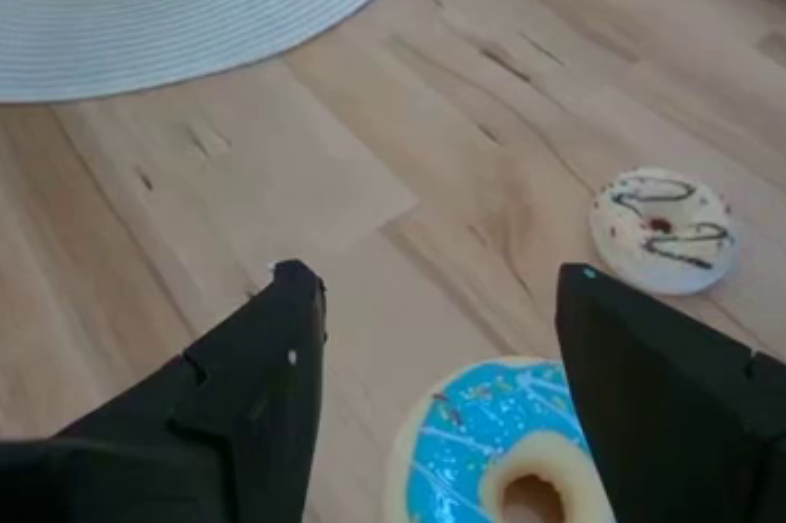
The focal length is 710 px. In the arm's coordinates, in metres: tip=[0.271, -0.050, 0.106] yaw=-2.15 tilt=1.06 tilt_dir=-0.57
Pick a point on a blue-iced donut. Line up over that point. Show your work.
Blue-iced donut: pixel (515, 475)
Where the gripper would land: (424, 476)
Error right in the image ~ 0.026 m
Error up in the image ~ 0.003 m
Image right, in the arm's axes = (cos(yaw), sin(yaw)) = (cos(-2.15), sin(-2.15)) = (-0.547, -0.837)
Image up, in the arm's axes = (-sin(yaw), cos(yaw)) = (0.837, -0.547)
Move = error right * image right + error up * image up = 0.026 * (-0.547, -0.837) + 0.003 * (0.837, -0.547) = (-0.012, -0.023) m
New position = tip + move = (0.271, -0.050) + (-0.012, -0.023) = (0.259, -0.073) m
Distance to move = sqrt((-0.012)**2 + (-0.023)**2) = 0.026 m
Lined up to begin with (within 0.02 m)? 0.026 >= 0.02, so no
